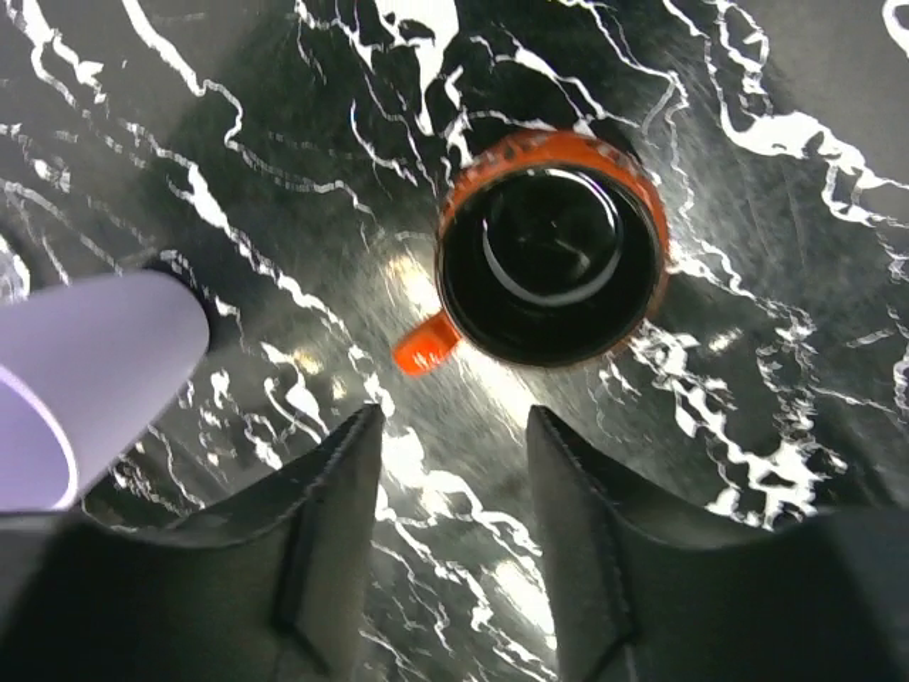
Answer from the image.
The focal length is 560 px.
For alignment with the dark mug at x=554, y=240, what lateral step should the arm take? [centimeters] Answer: right: 4.0
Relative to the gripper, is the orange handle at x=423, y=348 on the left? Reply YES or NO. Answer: YES
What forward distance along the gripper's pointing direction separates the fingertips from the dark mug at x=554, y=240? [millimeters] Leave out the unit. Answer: 95
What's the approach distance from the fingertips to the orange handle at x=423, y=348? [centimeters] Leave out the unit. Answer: 4.9
